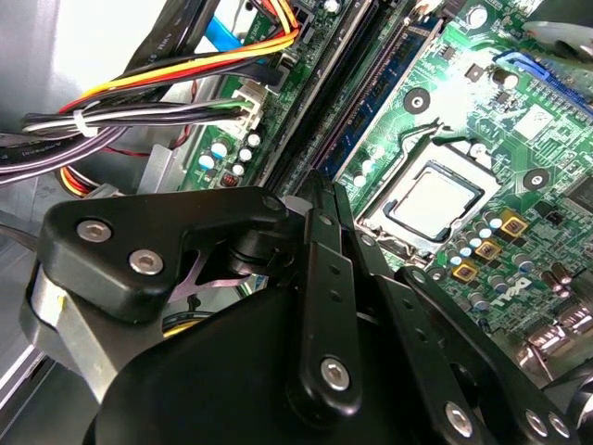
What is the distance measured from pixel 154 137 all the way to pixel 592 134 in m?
0.22

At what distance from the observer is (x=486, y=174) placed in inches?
7.03

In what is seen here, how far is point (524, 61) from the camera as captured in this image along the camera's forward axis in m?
0.14

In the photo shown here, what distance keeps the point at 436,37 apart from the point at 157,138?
0.481 feet

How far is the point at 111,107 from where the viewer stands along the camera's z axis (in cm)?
12.4

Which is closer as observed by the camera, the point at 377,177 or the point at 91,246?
the point at 91,246

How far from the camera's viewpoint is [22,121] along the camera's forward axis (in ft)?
0.42

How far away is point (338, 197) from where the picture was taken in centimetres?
15.3

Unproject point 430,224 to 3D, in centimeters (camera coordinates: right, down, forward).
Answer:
(7.2, 0.3, 19.4)

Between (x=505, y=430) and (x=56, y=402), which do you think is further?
(x=56, y=402)

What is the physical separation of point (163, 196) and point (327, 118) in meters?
0.10

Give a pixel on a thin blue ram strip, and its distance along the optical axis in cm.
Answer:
(375,97), 16.5 cm

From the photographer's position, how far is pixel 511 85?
156mm

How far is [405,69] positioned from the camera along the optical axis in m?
0.15

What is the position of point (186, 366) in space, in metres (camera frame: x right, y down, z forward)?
(-0.018, 0.025, 0.062)

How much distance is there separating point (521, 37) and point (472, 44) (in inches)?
0.74

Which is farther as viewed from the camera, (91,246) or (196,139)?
(196,139)

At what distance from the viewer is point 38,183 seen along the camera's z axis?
6.18 inches
